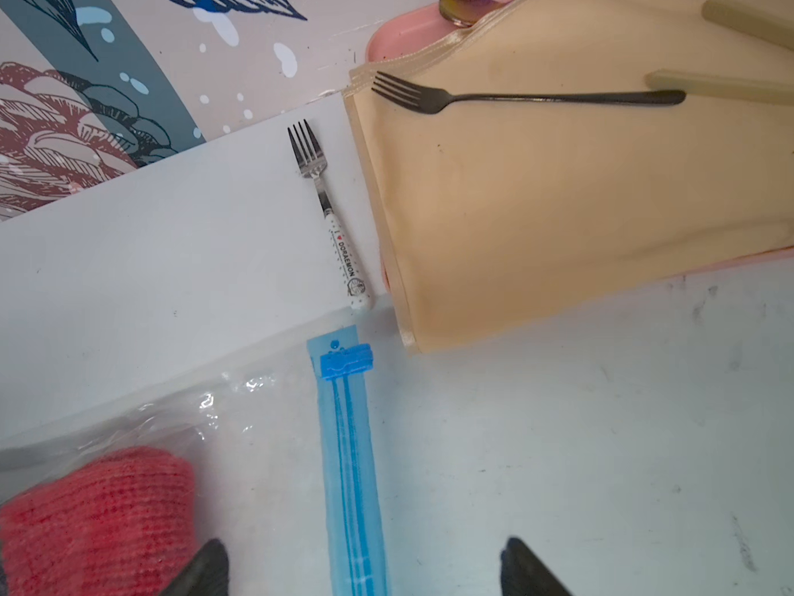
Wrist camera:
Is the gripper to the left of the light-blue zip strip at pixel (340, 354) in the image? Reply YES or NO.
NO
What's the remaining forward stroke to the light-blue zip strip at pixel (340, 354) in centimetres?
13.4
